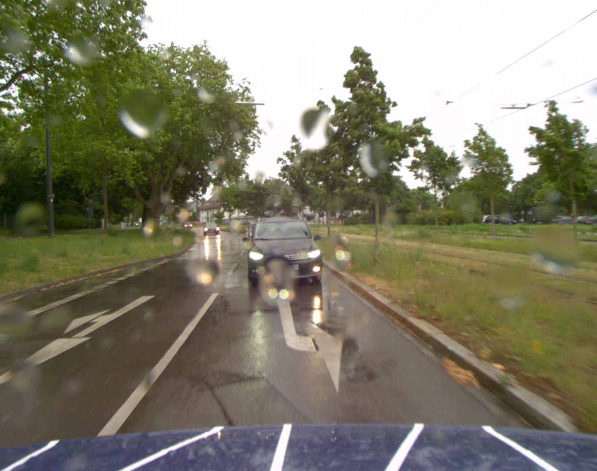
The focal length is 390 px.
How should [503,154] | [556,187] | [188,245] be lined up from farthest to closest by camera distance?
[188,245], [503,154], [556,187]

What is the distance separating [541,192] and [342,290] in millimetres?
82471

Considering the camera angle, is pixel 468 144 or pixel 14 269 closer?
pixel 14 269

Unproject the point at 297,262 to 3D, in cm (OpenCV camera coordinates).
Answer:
(-6, 60, 874)

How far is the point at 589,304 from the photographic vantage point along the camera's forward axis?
7161 mm

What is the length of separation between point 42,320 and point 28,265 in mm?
4906

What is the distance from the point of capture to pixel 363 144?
1074cm

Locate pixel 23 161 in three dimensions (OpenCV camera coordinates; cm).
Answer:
(-2230, -598, 3073)

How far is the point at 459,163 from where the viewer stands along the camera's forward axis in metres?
26.9

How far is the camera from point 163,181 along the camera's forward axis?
116 ft

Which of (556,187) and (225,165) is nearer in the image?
(556,187)

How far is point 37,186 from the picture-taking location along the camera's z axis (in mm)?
30171

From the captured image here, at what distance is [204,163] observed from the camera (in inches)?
1577

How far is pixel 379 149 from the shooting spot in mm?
10849

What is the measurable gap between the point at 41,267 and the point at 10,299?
12.1 ft

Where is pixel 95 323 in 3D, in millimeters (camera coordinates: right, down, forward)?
(-3534, 1527, 6673)

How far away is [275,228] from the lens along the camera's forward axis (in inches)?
407

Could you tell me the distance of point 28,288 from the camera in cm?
959

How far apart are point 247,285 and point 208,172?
33579mm

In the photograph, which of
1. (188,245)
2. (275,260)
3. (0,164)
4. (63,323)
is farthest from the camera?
(0,164)

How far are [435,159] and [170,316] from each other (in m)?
23.7

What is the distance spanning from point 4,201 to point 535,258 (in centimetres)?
3093

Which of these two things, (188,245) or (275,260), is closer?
(275,260)
